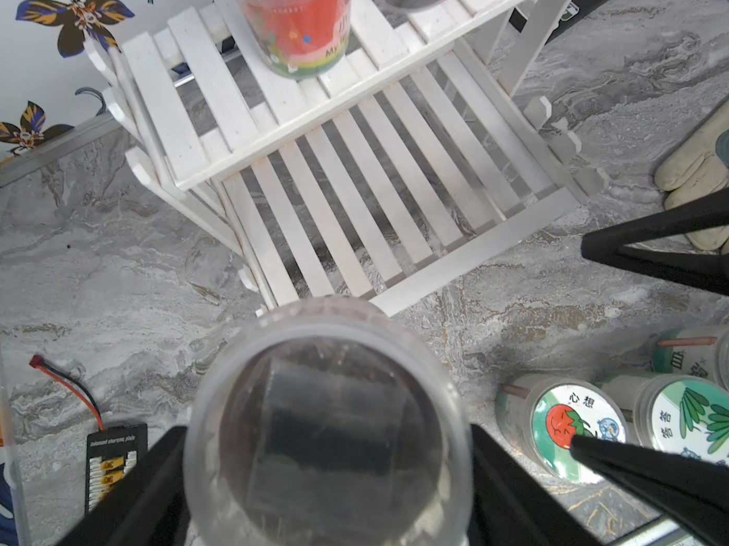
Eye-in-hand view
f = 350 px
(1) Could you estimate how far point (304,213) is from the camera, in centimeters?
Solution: about 34.5 cm
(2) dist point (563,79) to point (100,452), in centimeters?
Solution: about 75.2 cm
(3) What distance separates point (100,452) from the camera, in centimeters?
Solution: about 39.9 cm
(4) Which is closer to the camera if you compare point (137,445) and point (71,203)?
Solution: point (137,445)
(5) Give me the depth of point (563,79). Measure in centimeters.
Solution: about 50.0 cm
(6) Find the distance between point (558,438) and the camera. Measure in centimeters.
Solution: about 33.8 cm
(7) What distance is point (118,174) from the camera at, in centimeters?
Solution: about 47.3 cm
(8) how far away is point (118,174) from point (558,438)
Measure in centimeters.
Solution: about 61.6 cm
